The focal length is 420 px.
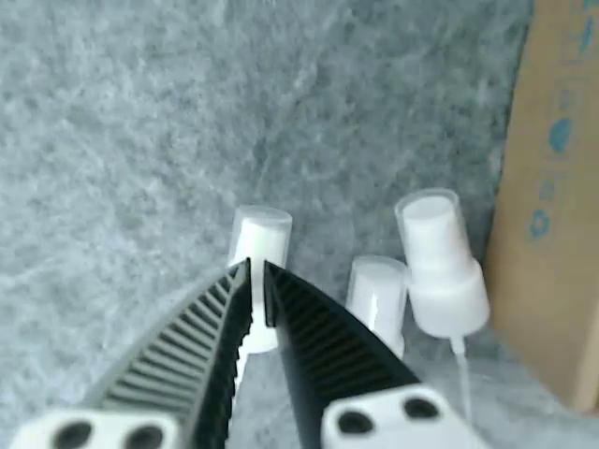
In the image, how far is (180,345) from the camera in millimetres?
97

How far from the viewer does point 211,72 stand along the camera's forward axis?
4.78 inches

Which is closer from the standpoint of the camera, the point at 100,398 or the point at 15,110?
the point at 100,398

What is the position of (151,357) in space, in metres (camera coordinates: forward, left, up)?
(0.094, 0.033, -0.029)

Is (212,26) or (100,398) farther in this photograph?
(212,26)

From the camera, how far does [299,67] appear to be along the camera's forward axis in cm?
12.1

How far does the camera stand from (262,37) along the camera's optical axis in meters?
0.12

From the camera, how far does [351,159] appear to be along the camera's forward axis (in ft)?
0.42

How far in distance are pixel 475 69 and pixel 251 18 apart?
66 millimetres

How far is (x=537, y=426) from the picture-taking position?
0.16 meters

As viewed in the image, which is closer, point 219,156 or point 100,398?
point 100,398

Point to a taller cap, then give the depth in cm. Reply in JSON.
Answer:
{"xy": [441, 253], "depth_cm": 12.6}

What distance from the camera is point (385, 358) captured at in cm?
9.3

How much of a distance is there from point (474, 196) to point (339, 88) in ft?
0.18

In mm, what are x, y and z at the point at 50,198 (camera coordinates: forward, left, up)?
(131, 77, 9)

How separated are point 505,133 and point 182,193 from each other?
0.330 ft

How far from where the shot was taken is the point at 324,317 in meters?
0.11

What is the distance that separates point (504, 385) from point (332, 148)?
0.11m
